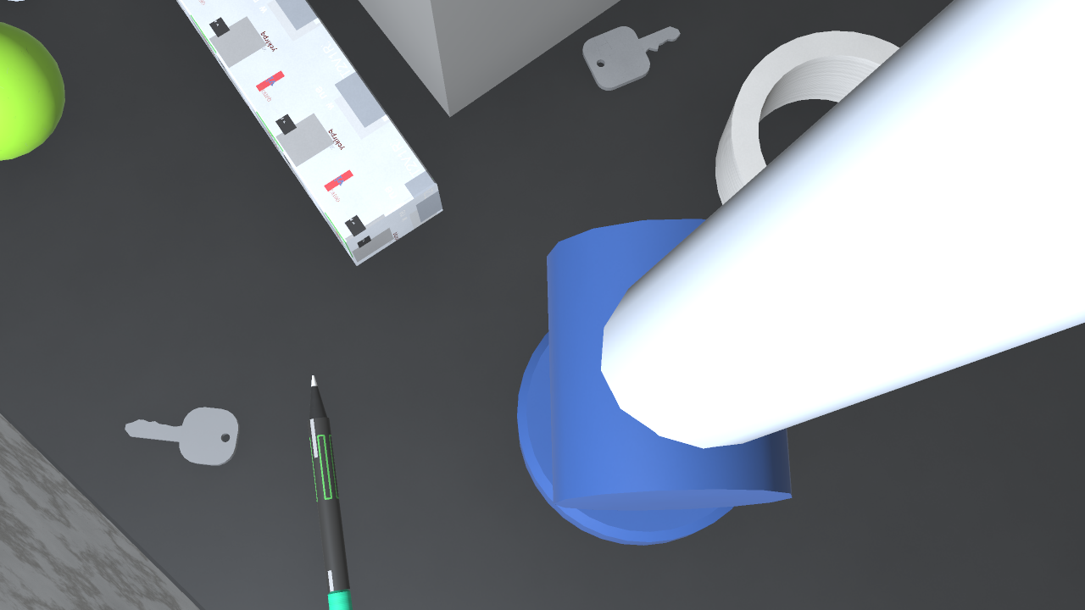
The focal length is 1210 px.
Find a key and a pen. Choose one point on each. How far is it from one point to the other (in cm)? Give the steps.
Key: pixel (196, 435), depth: about 54.2 cm
Pen: pixel (328, 504), depth: about 52.9 cm
Difference across the image: about 6.8 cm
Depth difference = 54.2 - 52.9 = 1.3 cm
Distance = sqrt(difference across the image^2 + depth difference^2) = sqrt(6.8^2 + 1.3^2) = 6.9 cm
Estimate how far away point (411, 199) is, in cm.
53.3
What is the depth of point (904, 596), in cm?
53.1
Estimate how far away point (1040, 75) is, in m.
0.175
